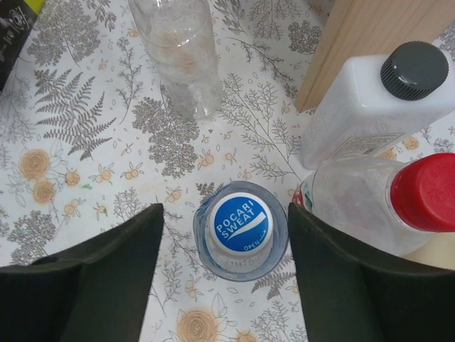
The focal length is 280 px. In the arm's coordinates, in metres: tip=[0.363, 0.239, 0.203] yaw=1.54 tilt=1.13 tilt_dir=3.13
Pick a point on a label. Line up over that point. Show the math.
Label: pixel (357, 146)
Going straight down, the gripper lands at: (225, 210)
Gap right in the picture ~ 0.117 m
Gap up in the picture ~ 0.071 m
Picture right, in the arm's axes = (cos(yaw), sin(yaw)) = (cos(1.54), sin(1.54)) = (0.031, 1.000)
Picture up, in the arm's axes = (-sin(yaw), cos(yaw)) = (-1.000, 0.031)
Move = gap right * picture right + gap up * picture up = 0.117 * (0.031, 1.000) + 0.071 * (-1.000, 0.031) = (-0.067, 0.119) m
Goal = tip + move = (0.363, 0.239) + (-0.067, 0.119) = (0.296, 0.358) m
Distance to move = sqrt((-0.067)**2 + 0.119**2) = 0.137 m
Lined up before moving (within 0.02 m)? 0.137 >= 0.02, so no
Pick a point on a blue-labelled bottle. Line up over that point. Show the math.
Blue-labelled bottle: pixel (240, 224)
Going straight down, the gripper lands at: (225, 210)
Gap right in the picture ~ 0.008 m
Gap up in the picture ~ -0.009 m
Picture right, in the arm's axes = (cos(yaw), sin(yaw)) = (cos(1.54), sin(1.54)) = (0.031, 1.000)
Picture up, in the arm's axes = (-sin(yaw), cos(yaw)) = (-1.000, 0.031)
Move = gap right * picture right + gap up * picture up = 0.008 * (0.031, 1.000) + (-0.009) * (-1.000, 0.031) = (0.009, 0.008) m
Goal = tip + move = (0.363, 0.239) + (0.009, 0.008) = (0.372, 0.247) m
Distance to move = sqrt(0.009**2 + 0.008**2) = 0.012 m
Lined up before moving (within 0.02 m)? 0.012 < 0.02, so yes
